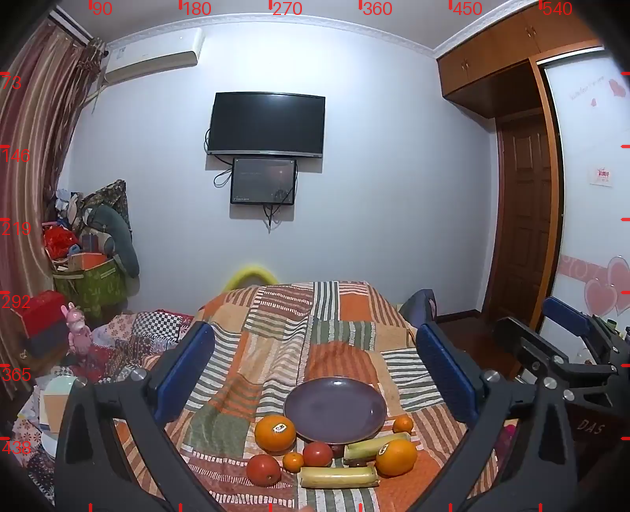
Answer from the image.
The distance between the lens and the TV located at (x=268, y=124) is 1.31 m.
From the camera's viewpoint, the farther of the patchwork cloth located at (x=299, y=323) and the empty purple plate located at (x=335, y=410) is the patchwork cloth.
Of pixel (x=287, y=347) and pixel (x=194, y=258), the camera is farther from pixel (x=194, y=258).
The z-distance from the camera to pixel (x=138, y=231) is 1.33 m.
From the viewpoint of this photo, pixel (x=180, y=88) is 1.18 m away.
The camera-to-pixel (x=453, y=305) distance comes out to 1.96 m.
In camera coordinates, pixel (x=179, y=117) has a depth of 1.24 m.
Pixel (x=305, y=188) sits 1.51 m from the camera.
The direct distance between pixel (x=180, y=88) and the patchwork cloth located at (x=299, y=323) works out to 1.69 m.
